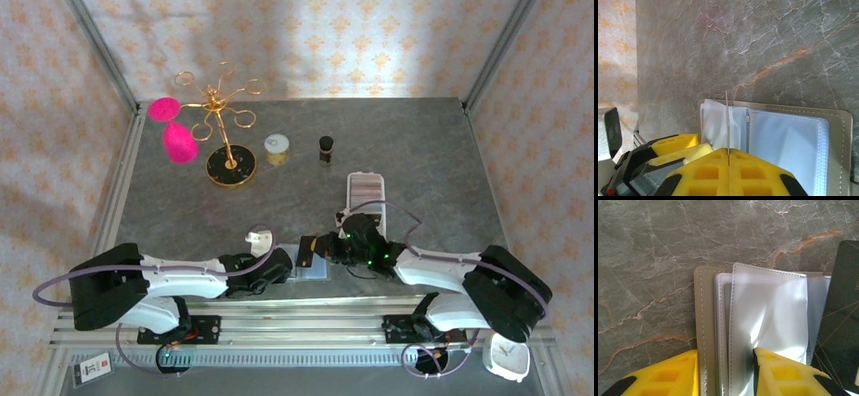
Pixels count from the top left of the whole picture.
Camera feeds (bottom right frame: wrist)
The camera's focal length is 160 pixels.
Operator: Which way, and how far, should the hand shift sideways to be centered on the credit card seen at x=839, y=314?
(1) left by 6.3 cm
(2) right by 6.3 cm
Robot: (2) right by 6.3 cm
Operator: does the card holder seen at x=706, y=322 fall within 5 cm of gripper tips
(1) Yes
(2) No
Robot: (1) Yes
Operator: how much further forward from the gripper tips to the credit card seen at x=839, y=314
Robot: 1.0 cm
